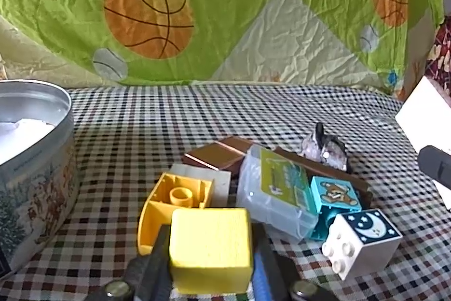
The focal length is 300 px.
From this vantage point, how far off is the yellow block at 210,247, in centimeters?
Approximately 10.0 cm
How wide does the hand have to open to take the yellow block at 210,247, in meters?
Approximately 0.028 m
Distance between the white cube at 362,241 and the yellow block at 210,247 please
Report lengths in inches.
Approximately 4.2 in
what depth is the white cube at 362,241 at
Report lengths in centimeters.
Approximately 15.3 cm
